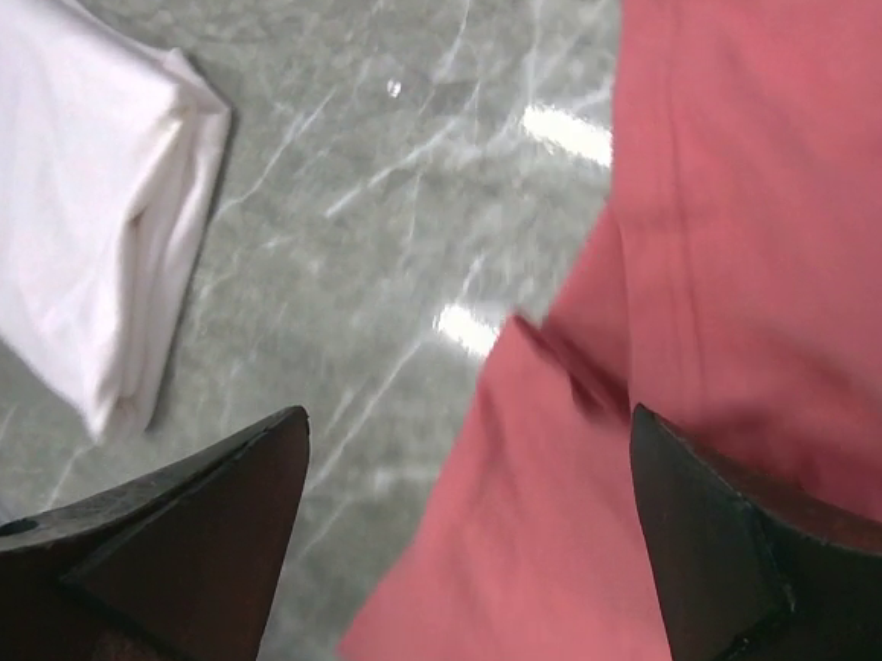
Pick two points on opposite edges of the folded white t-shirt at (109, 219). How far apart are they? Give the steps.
Real size ≈ 23.1 cm
Edge pixels: (109, 28), (109, 437)
Apparent size = 437 − 28 = 409 px
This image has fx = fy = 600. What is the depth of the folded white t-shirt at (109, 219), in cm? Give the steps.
Depth = focal length × real size ÷ apparent size = 600 × 23.1 ÷ 409 = 33.9 cm
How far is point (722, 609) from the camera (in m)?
0.090
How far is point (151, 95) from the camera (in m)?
0.289
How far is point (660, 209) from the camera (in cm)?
19.9
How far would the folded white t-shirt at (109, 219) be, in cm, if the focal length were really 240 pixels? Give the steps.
Depth = focal length × real size ÷ apparent size = 240 × 23.1 ÷ 409 = 13.6 cm
